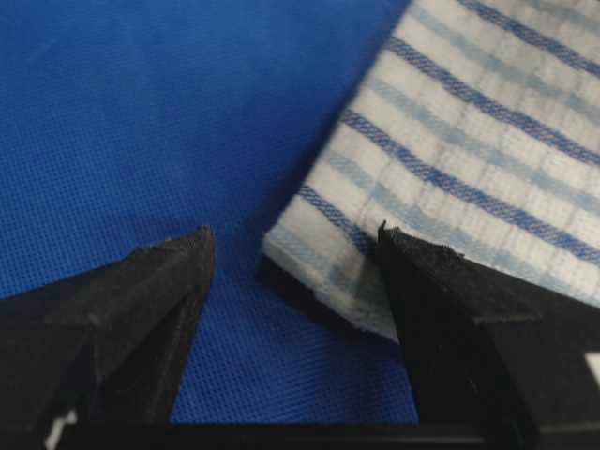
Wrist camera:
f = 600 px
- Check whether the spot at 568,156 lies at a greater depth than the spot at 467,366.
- yep
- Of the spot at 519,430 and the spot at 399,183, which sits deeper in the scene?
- the spot at 399,183
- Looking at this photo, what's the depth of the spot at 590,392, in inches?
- around 3.1 in
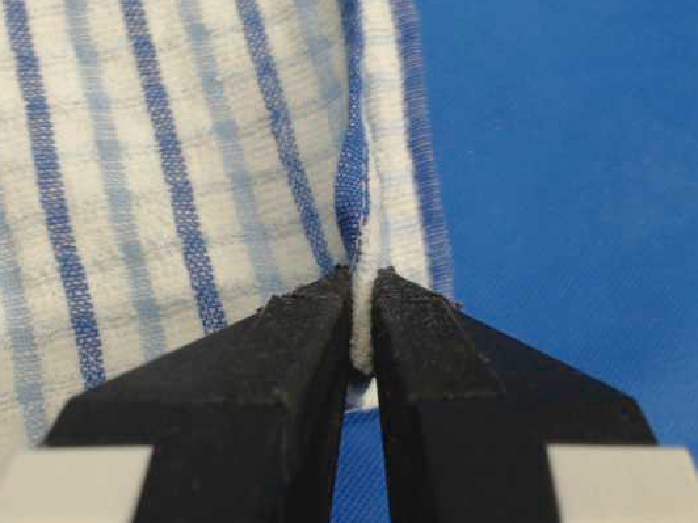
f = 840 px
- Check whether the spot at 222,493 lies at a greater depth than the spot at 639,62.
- nope
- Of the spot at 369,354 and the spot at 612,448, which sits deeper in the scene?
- the spot at 369,354
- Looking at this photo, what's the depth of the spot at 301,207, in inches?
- around 7.4 in
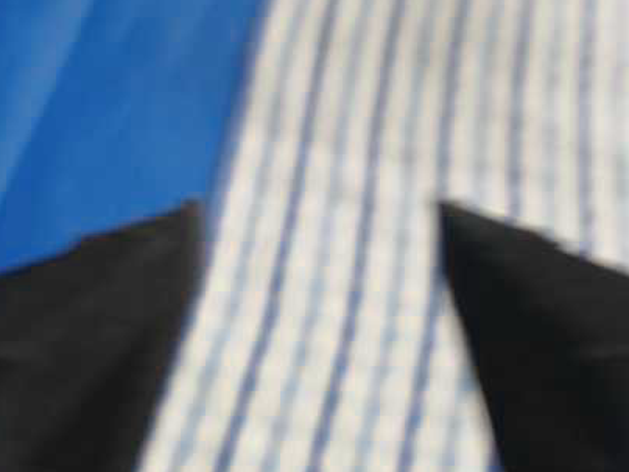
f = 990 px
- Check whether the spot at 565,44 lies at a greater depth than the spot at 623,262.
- yep
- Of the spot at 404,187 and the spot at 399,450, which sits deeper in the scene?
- the spot at 404,187
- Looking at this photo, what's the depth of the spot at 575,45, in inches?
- around 15.1 in
